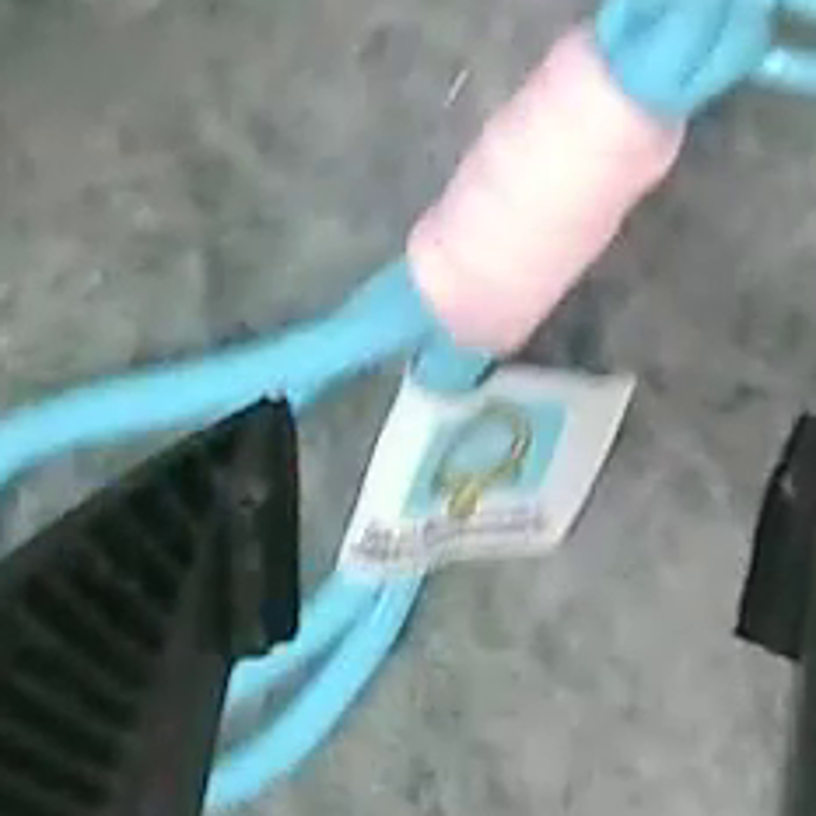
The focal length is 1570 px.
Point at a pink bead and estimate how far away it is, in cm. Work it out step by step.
Location: (544, 190)
Edges: (435, 313), (623, 96)
Size in pixels = sqrt((623 - 435)^2 + (313 - 96)^2) = 287 px
Real size: about 3.1 cm
Distance = focal length * real size / size in pixels = 1570 * 3.1 / 287 = 17.0 cm
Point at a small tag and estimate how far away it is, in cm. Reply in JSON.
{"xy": [481, 471], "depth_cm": 18.4}
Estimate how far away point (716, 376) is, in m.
0.183
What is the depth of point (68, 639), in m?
0.102
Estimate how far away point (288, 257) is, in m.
0.176
